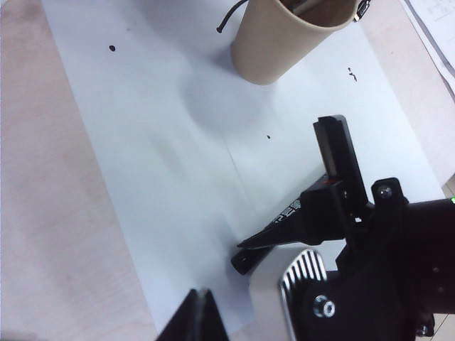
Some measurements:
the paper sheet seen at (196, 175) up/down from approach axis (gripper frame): 2 in down
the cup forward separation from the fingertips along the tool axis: 7 in
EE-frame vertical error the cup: 2 in up
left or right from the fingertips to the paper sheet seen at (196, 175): left
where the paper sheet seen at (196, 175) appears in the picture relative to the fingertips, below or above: above
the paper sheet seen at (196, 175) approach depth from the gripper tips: 6 in
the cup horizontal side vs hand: right
